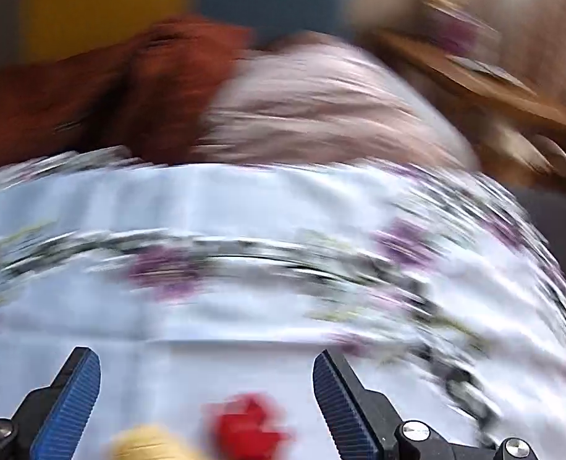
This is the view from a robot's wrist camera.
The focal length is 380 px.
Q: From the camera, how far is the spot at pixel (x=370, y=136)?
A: around 49.7 cm
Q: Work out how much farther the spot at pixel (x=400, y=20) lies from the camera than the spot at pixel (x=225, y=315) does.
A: around 83.7 cm
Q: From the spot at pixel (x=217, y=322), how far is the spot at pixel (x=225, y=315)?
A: around 0.8 cm
